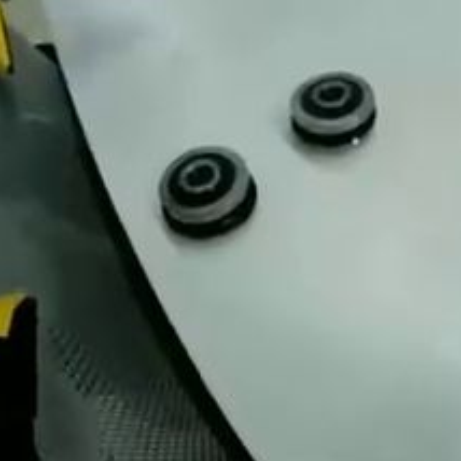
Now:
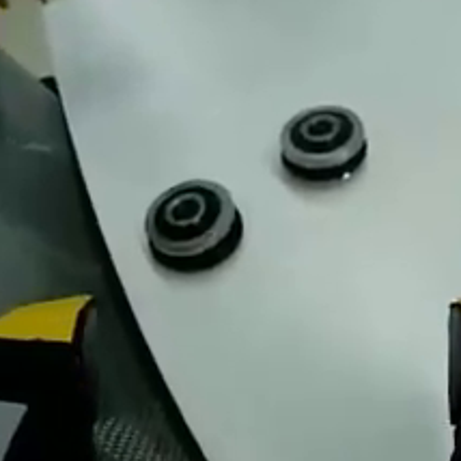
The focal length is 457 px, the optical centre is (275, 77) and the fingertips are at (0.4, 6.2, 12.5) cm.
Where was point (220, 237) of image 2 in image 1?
[235, 203]
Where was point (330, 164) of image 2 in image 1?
[341, 130]
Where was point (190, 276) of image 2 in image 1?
[205, 243]
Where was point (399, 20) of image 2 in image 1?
out of view
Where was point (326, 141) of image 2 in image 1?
[337, 107]
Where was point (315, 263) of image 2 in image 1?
[329, 229]
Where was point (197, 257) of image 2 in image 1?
[212, 224]
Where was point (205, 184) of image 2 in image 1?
[219, 150]
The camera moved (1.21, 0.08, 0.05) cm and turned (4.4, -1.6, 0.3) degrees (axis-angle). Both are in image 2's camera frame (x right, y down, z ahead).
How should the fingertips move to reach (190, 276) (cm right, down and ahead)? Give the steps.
Match in image 1: (205, 243)
Lens distortion: too large to triangulate
Depth by eye ≈ 18.8 cm
Right of the camera ≈ -3.8 cm
Down from the camera ≈ 8.9 cm
From the fingertips = (right, down, depth) - fingertips = (-3.8, 8.9, 18.8) - (0.4, 6.2, 12.5) = (-4.2, 2.7, 6.3) cm
Would the fingertips close on that exact spot? no
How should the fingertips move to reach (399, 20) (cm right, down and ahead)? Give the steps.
Match in image 1: out of view, so can't triangulate
Depth by eye ≈ 33.7 cm
Right of the camera ≈ 9.4 cm
Down from the camera ≈ -4.4 cm
From the fingertips = (right, down, depth) - fingertips = (9.4, -4.4, 33.7) - (0.4, 6.2, 12.5) = (9.0, -10.6, 21.2) cm
Would the fingertips close on that exact spot? no
